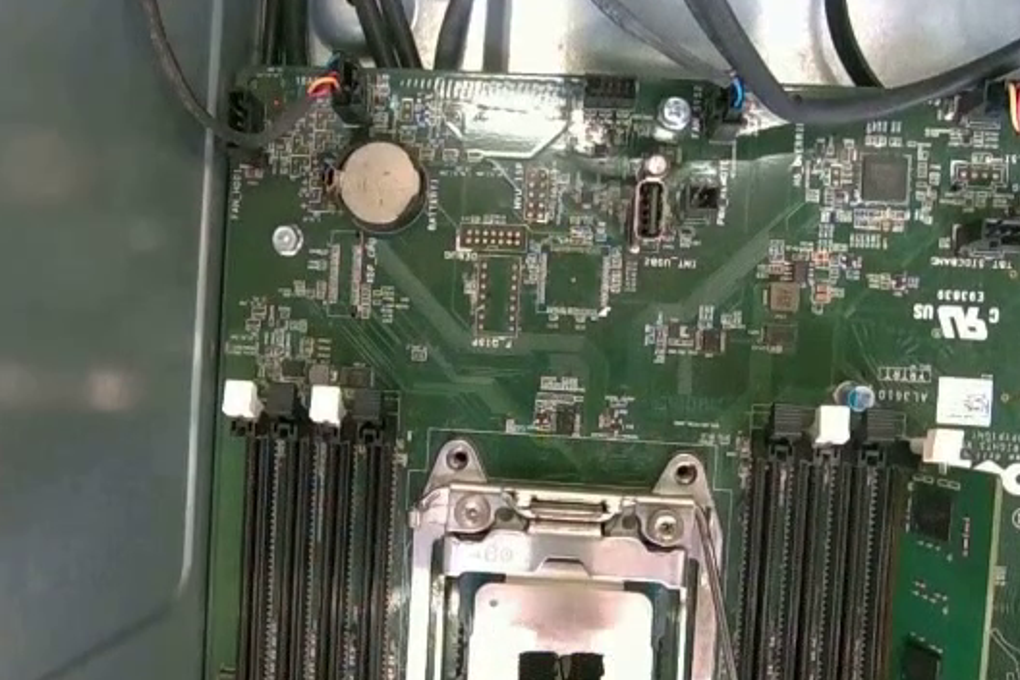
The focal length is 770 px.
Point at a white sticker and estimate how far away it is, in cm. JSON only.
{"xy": [966, 400], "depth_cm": 18.4}
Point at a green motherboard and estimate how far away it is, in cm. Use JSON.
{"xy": [584, 277], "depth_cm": 18.9}
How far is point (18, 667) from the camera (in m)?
0.130
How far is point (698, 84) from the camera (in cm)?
18.7
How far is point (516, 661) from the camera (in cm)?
18.2
